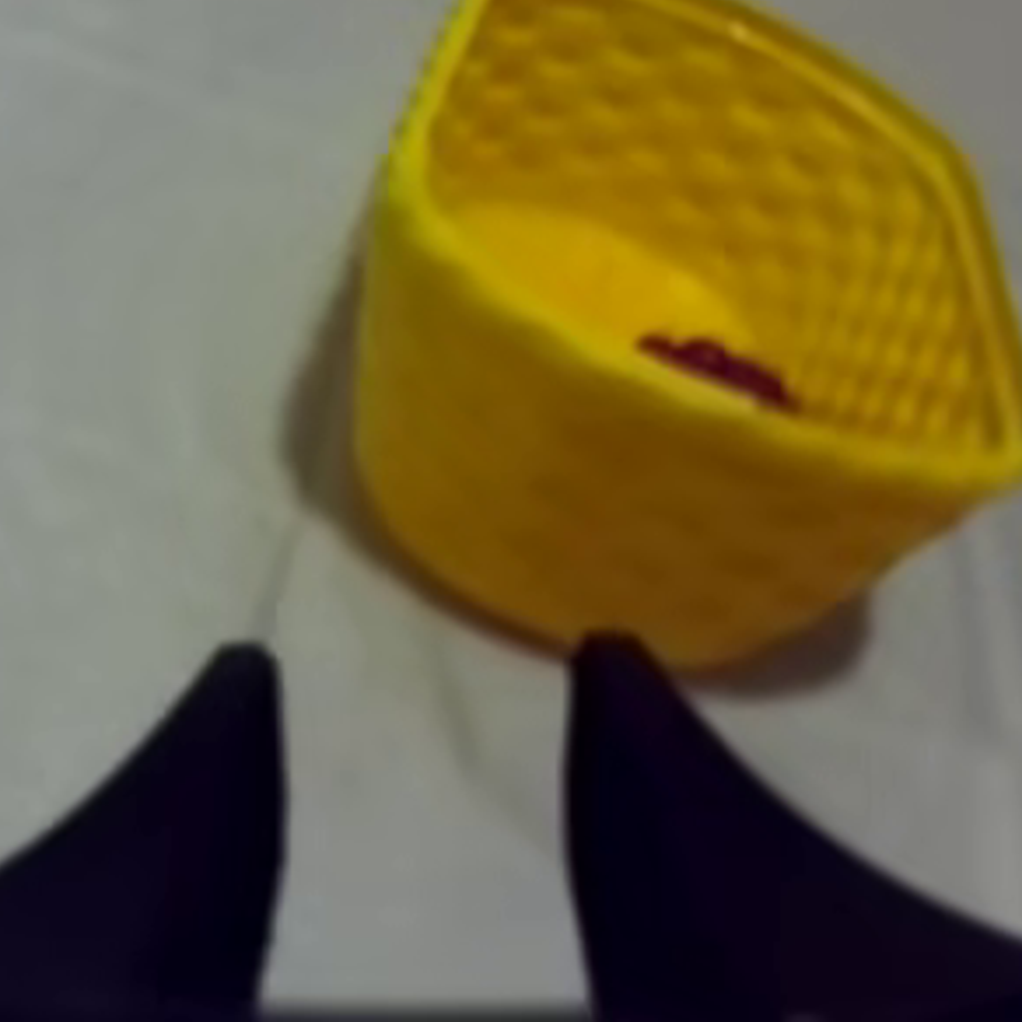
### If I'm looking through this camera, how far away is the yellow lattice basket?
49.1 cm

### need width of the yellow lattice basket
16.0 cm

